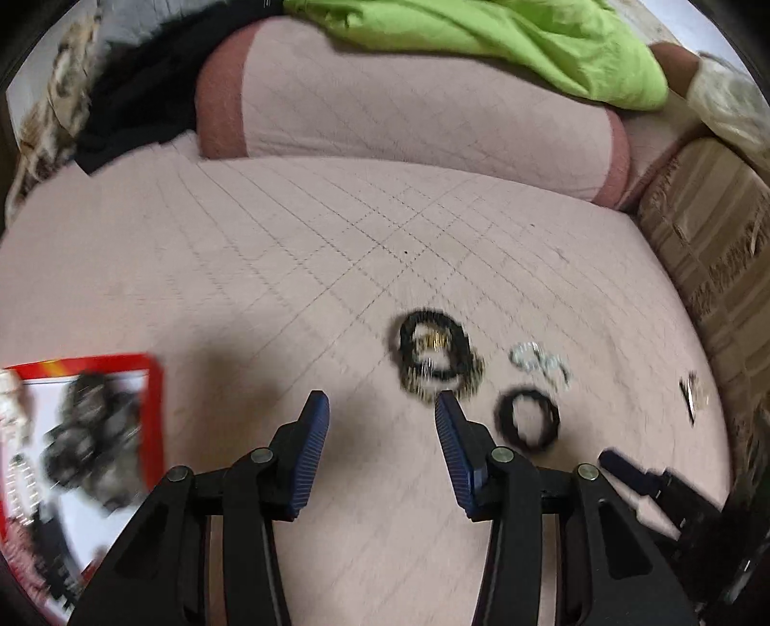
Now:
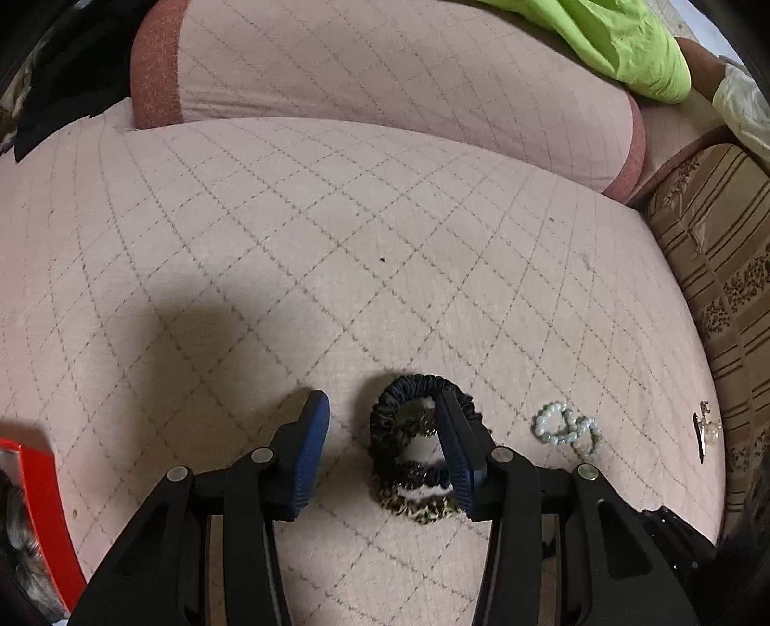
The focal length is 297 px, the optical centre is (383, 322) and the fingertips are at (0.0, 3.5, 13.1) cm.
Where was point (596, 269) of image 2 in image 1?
[571, 260]
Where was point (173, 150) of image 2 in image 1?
[249, 180]
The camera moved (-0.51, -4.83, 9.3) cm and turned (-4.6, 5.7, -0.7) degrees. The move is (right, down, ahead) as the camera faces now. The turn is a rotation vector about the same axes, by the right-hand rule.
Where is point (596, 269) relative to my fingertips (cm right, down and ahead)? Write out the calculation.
Same point in image 1: (571, 260)
Lens distortion: too large to triangulate
Estimated depth ≈ 23.2 cm
Right of the camera ≈ 21.0 cm
Down from the camera ≈ -5.1 cm
Offset = (right, down, depth) − fingertips = (21.0, -5.1, 23.2) − (0.0, 3.5, 13.1) = (21.0, -8.6, 10.1) cm
Is that point where the fingertips would close? no
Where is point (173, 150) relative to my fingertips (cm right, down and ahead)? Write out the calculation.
Same point in image 1: (249, 180)
Lens distortion: too large to triangulate
Estimated depth ≈ 17.7 cm
Right of the camera ≈ -18.4 cm
Down from the camera ≈ -15.0 cm
Offset = (right, down, depth) − fingertips = (-18.4, -15.0, 17.7) − (0.0, 3.5, 13.1) = (-18.4, -18.5, 4.6) cm
Is that point where the fingertips would close? no
